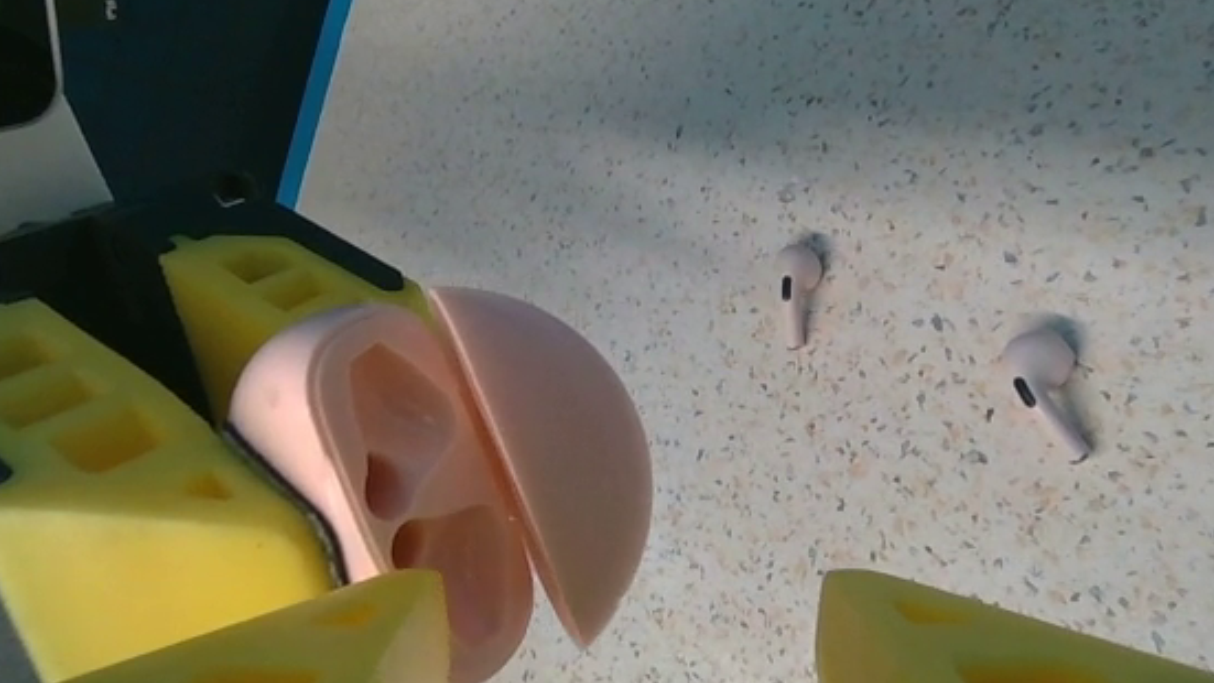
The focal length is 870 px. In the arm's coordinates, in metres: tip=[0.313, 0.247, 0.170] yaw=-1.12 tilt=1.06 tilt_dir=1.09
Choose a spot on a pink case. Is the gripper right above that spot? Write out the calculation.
Pink case: at (441, 461)
Going straight down, the gripper lands at: (1140, 586)
Error right in the picture ≈ -0.016 m
Error up in the picture ≈ 0.015 m
Picture right, in the arm's axes = (cos(yaw), sin(yaw)) = (cos(-1.12), sin(-1.12)) = (0.436, -0.900)
Picture up, in the arm's axes = (-sin(yaw), cos(yaw)) = (0.900, 0.436)
Move = error right · picture right + error up · picture up = -0.016 · (0.436, -0.900) + 0.015 · (0.900, 0.436) = (0.007, 0.021) m
Goal = tip + move = (0.313, 0.247) + (0.007, 0.021) = (0.320, 0.268) m
Length of the move = √(0.007² + 0.021²) = 0.022 m
Lined up (within 0.02 m)? 0.022 ≥ 0.02, so no
